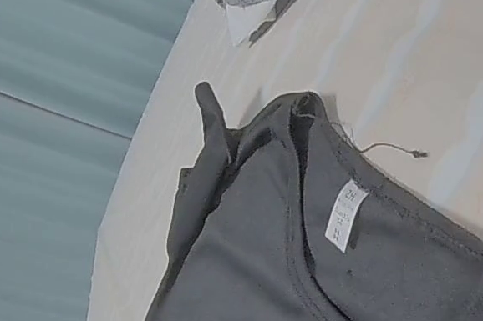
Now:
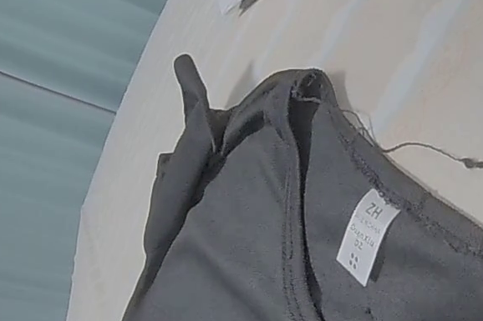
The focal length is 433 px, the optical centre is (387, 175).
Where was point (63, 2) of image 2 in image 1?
[80, 33]
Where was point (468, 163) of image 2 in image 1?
[416, 154]
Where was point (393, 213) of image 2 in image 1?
[363, 195]
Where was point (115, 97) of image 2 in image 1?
[125, 119]
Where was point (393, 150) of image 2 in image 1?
[366, 150]
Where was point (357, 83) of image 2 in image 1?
[344, 103]
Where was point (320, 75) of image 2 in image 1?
[314, 96]
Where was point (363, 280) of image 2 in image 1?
[342, 248]
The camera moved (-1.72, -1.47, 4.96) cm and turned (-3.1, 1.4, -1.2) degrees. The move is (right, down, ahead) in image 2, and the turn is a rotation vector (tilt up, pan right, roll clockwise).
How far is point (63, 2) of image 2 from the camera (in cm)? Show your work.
In image 1: (80, 33)
Lens distortion: too large to triangulate
Estimated depth ~ 118.2 cm
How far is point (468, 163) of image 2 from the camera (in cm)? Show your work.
In image 1: (416, 154)
Lens distortion: small
Corrected for the turn = (416, 154) rotated by (3.1, -1.4, 1.2) degrees = (406, 131)
Shift in x = 406 - 468 = -62 px
Pixels from centre = 406 - 387 = 19 px
Depth = (focal length * move right - pixels from centre * move ahead) / shift = (433 * (-1.72) - 19 * 4.96) / (-62) = (-744.76 - 94.24) / (-62) = -839 / (-62) = 13.5 cm
